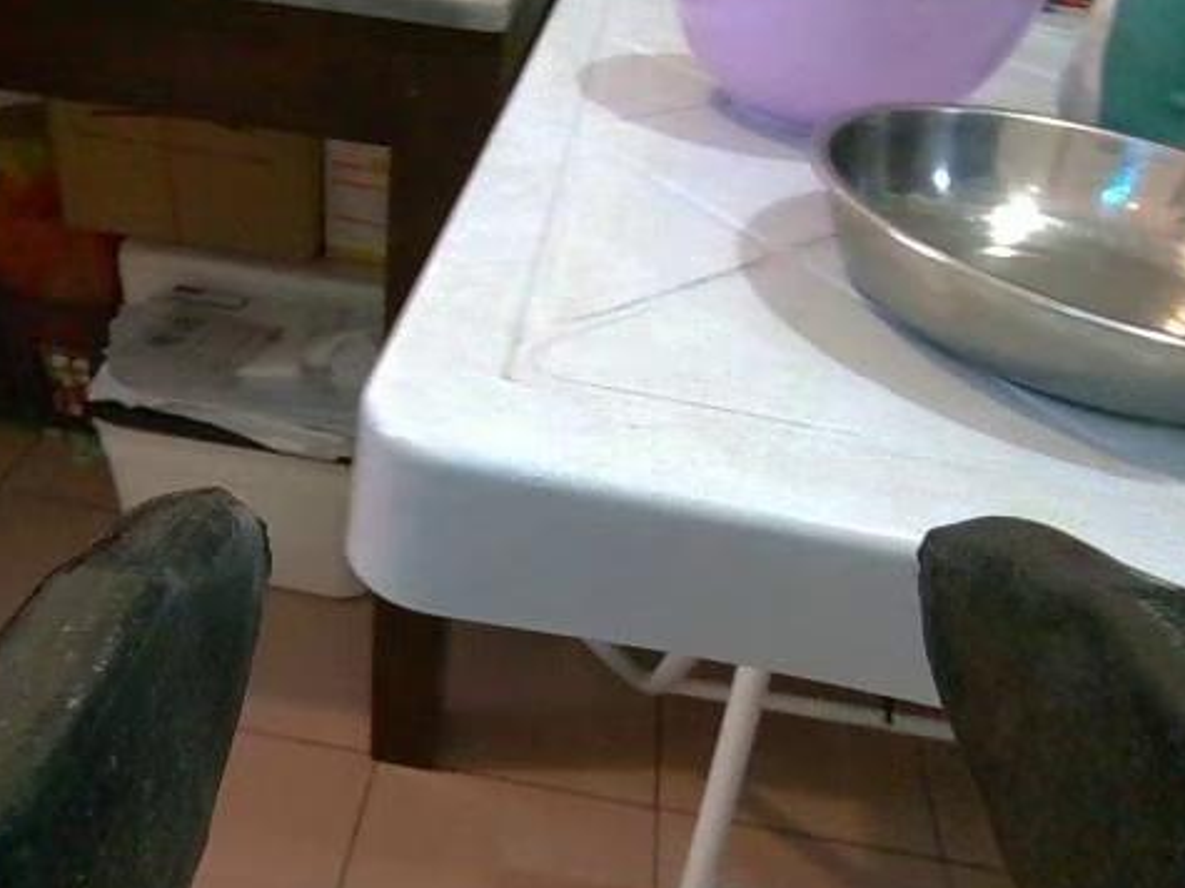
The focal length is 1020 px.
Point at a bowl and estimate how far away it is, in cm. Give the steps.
Location: (817, 16)
Edge pixels: (680, 11), (1016, 43)
Apparent size = √((1016 − 680)² + (43 − 11)²) = 338 px
Actual size ≈ 12.0 cm
Depth = focal length × actual size / apparent size = 1020 × 12.0 / 338 = 36.2 cm
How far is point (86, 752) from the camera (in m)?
0.06
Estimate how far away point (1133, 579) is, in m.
0.08
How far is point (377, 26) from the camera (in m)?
0.56
